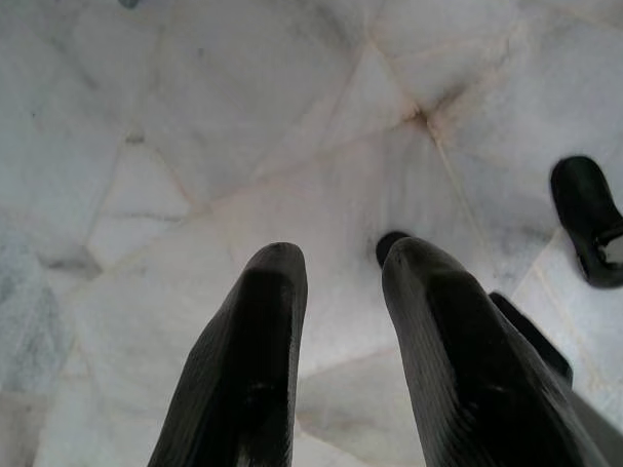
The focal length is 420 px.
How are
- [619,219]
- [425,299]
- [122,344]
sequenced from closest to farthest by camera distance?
[425,299] < [619,219] < [122,344]

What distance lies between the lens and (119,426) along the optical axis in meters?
0.76

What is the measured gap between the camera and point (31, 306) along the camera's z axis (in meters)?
0.76

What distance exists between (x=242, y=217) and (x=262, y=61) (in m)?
0.25

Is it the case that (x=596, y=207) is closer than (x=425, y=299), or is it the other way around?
(x=425, y=299)

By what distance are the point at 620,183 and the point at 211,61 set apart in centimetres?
65.2

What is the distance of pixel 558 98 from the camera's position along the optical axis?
60.6 centimetres

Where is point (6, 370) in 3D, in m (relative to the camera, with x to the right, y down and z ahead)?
(-0.561, 0.251, 0.777)

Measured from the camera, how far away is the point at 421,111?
63.4 centimetres

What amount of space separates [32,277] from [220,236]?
0.36 metres

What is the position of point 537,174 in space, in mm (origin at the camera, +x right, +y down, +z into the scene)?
(334, -86, 614)

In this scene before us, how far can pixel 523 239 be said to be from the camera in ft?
2.04

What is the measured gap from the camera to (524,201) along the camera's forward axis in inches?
24.33

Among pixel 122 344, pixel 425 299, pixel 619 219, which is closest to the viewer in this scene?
pixel 425 299

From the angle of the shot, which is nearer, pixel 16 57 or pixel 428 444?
pixel 428 444

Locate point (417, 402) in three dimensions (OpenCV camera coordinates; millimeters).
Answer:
(20, 31, 78)

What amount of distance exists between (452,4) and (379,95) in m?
0.17

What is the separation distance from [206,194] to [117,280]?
22.3 centimetres

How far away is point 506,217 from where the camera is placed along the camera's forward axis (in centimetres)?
62.2

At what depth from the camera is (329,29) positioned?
0.65 meters

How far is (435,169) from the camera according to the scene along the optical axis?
2.079 ft

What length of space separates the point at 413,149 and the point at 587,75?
269 mm
